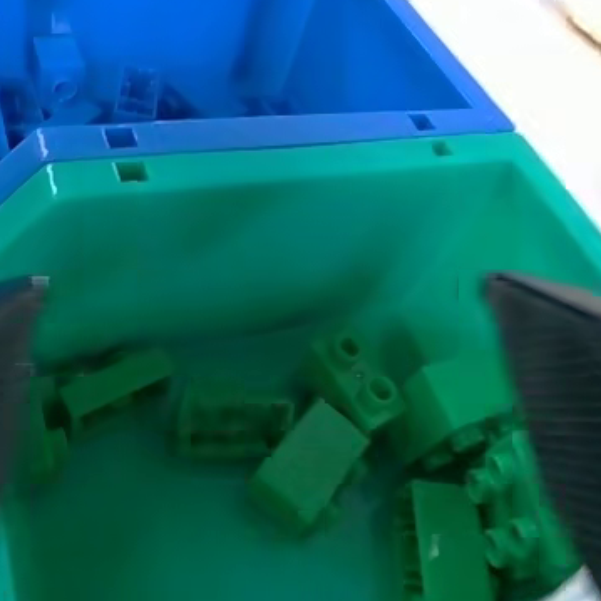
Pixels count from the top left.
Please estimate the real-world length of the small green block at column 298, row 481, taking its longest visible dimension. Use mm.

33mm

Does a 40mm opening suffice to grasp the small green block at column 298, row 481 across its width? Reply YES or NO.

YES

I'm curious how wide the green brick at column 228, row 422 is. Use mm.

20mm

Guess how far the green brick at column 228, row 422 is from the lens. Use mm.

185mm

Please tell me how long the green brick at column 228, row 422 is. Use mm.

32mm

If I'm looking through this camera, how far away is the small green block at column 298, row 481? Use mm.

173mm

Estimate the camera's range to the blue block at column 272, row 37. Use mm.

271mm

